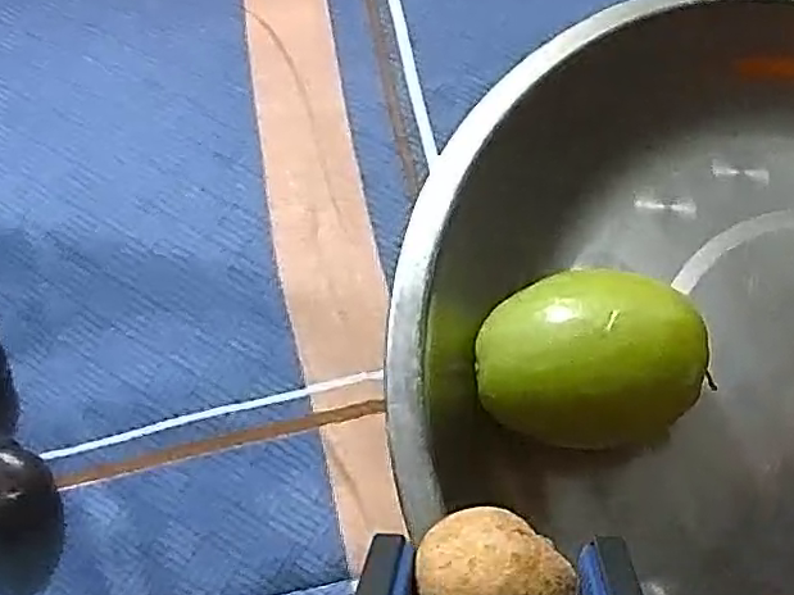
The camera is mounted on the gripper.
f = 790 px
[request] For grasp planning purposes, which is wider in reality, the tan round fruit @ column 499, row 590 or the green fruit @ column 591, row 358?
[reply] green fruit
[request] camera-relative depth of the green fruit @ column 591, row 358 versus the tan round fruit @ column 499, row 590: farther or closer?
[reply] farther
[request] To get the green fruit @ column 591, row 358 to the tan round fruit @ column 499, row 590, which way does it have to go in the frame: down or up?
[reply] down
